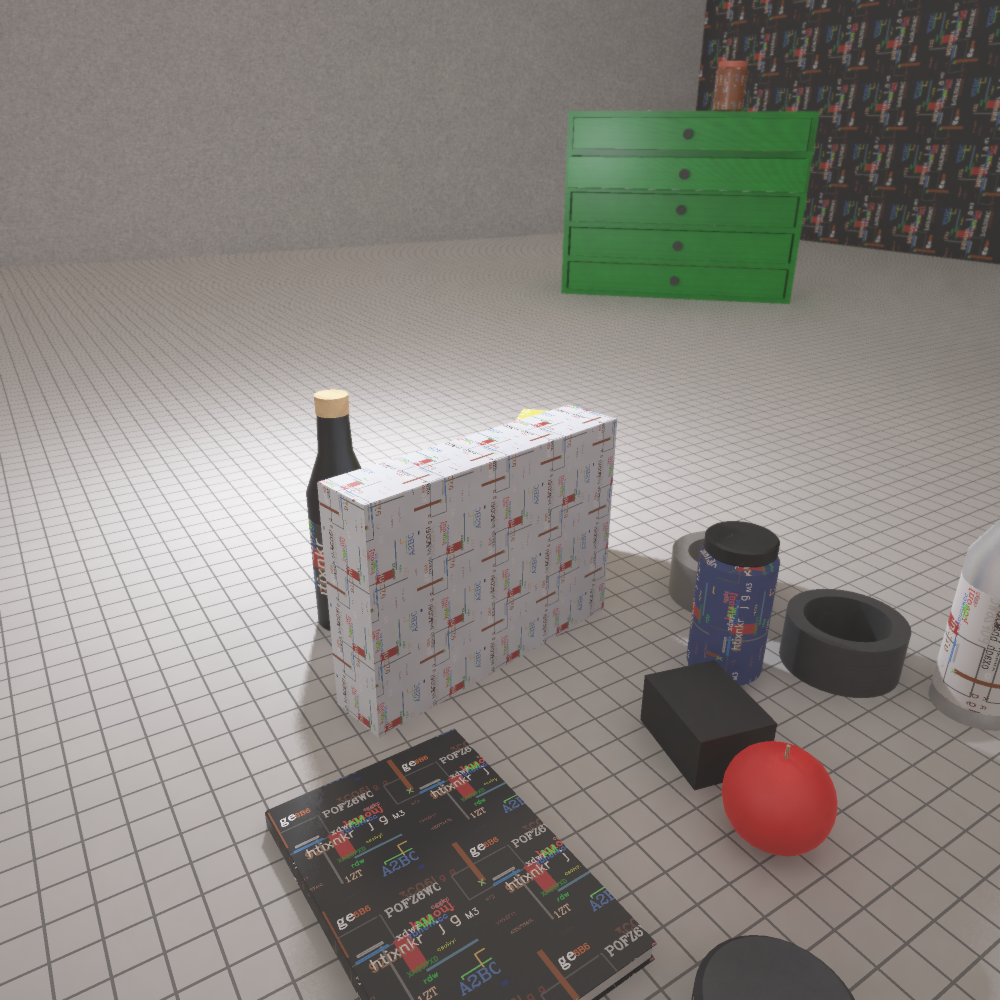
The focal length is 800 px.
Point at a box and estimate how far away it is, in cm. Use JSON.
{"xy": [702, 720], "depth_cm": 59.7}
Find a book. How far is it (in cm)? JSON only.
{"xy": [452, 885], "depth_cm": 50.2}
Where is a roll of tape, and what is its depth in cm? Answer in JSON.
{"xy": [838, 656], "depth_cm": 68.6}
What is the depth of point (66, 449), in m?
1.230
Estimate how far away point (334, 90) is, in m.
3.281
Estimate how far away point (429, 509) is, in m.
0.606
